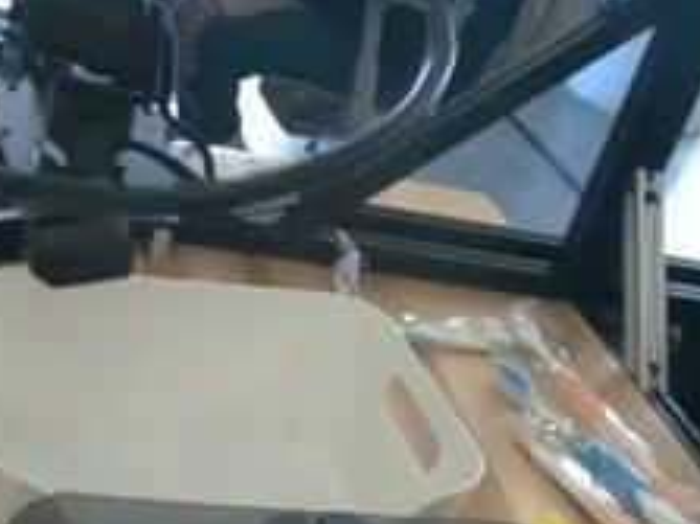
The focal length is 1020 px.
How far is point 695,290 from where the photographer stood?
2.705 ft

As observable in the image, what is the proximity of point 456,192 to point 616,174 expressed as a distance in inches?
7.84

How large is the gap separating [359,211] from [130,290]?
32.6 cm

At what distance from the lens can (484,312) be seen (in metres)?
0.732

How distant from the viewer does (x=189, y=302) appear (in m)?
0.477

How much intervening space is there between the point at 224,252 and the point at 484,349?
18.7 centimetres

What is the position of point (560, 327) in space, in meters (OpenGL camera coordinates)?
(0.147, -0.048, -0.743)

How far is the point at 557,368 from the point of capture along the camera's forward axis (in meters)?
0.674

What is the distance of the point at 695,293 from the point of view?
817 mm

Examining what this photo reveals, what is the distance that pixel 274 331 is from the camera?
49.4cm

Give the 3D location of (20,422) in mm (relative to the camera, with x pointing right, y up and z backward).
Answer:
(-152, -73, -450)

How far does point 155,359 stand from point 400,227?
32.9cm

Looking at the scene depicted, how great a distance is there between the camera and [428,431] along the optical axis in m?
0.466

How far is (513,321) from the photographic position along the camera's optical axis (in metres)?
0.717

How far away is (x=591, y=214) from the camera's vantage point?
0.761 meters

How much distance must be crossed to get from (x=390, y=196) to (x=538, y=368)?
0.822 feet

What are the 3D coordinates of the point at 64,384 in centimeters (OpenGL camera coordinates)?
(-13.4, -5.7, -46.3)
